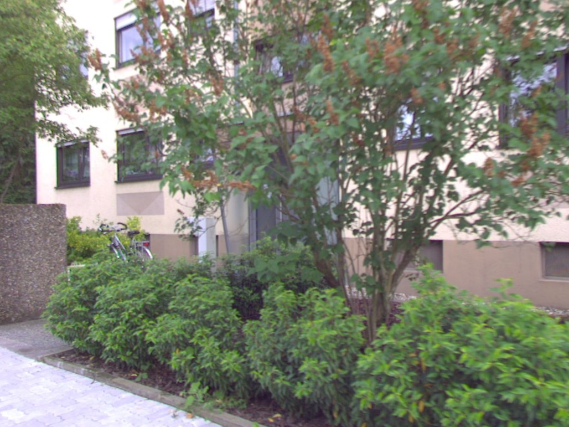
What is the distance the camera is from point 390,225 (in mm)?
3834

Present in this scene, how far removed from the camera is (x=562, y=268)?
6.80 m

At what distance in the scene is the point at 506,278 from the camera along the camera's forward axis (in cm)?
715

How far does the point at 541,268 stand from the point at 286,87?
466 centimetres

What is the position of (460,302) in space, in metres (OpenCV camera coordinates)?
(2.42, 1.18, 7.55)

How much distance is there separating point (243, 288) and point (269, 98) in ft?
10.7

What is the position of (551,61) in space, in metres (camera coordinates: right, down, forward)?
(1.59, -0.88, 3.27)

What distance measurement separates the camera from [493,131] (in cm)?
306

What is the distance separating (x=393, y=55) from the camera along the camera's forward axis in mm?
2658

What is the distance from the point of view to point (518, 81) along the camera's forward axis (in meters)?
2.96

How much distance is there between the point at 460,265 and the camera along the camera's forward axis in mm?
7615

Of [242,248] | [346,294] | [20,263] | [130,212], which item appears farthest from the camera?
[130,212]

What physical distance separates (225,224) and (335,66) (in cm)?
730

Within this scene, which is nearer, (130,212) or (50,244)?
(50,244)

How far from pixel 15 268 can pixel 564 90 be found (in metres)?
6.71

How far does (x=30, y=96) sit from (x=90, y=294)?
322 centimetres

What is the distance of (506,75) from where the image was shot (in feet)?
9.67

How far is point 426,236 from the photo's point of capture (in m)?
3.70

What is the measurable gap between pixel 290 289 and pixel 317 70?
439 centimetres

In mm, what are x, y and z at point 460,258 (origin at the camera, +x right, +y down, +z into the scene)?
(2434, 607, 7597)

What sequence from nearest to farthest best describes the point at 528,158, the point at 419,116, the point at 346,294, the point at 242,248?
the point at 419,116 → the point at 528,158 → the point at 242,248 → the point at 346,294

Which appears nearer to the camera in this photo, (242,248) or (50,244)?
(242,248)

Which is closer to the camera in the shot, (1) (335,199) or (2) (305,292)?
(1) (335,199)
